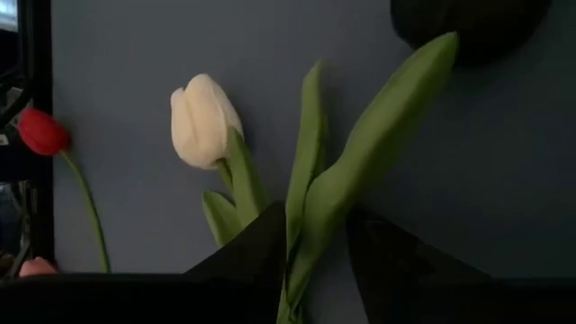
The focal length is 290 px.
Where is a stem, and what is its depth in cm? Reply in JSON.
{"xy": [65, 154], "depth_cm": 31.0}
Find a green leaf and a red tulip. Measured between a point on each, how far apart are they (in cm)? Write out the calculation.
Green leaf: at (391, 116), depth ≈ 7.7 cm
Red tulip: at (45, 135), depth ≈ 28.1 cm
Difference across the image ≈ 26.6 cm
Depth difference = 28.1 - 7.7 = 20.4 cm
Total distance = √(difference across the image² + depth difference²) = √(26.6² + 20.4²) = 33.5 cm
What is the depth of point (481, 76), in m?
0.08
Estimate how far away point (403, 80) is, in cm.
7.6
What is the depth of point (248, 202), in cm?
12.6
